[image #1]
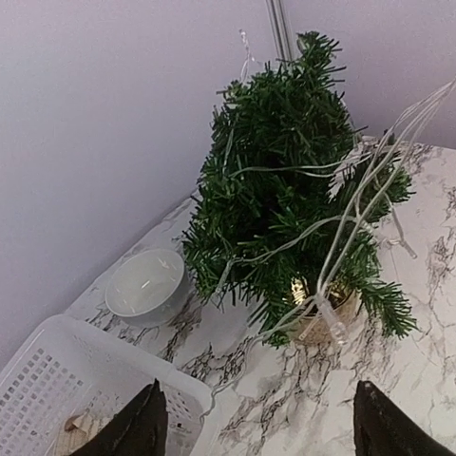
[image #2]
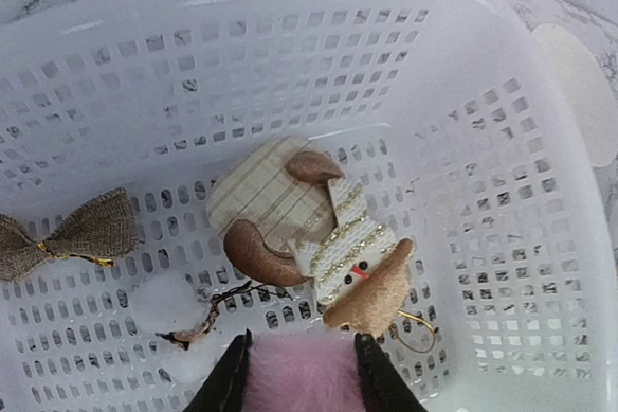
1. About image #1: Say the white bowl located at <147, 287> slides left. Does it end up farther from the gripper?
yep
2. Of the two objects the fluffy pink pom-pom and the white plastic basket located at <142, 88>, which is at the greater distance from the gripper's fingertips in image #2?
white plastic basket
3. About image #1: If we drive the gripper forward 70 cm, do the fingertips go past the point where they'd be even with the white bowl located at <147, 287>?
yep
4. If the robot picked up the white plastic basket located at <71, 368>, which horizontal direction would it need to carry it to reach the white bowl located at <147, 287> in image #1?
right
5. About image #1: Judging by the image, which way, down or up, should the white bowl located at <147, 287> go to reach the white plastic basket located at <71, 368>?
down
